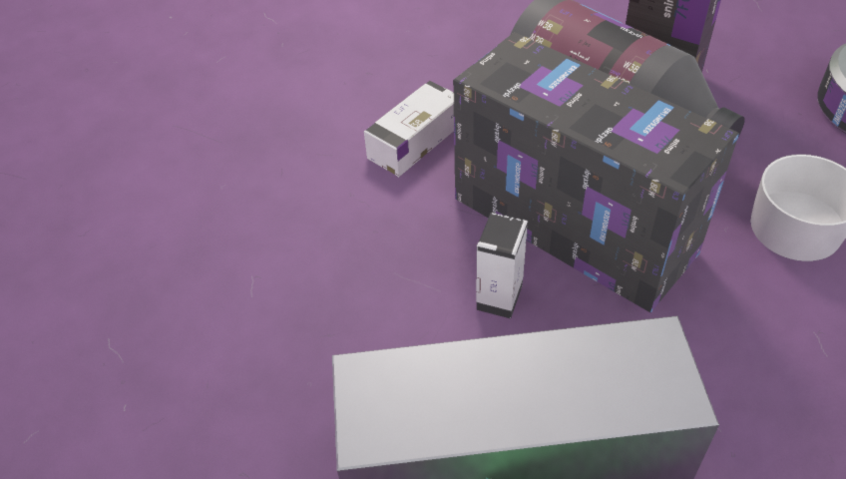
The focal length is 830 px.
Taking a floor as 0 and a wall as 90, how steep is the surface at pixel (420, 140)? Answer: About 90 degrees.
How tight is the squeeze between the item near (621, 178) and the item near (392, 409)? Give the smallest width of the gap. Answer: About 53mm.
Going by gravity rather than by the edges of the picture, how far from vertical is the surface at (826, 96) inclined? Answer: About 0 degrees.
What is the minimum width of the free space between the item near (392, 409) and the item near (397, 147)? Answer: About 182mm.
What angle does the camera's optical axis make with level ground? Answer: About 49 degrees.
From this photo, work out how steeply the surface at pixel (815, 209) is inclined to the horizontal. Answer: About 0 degrees.
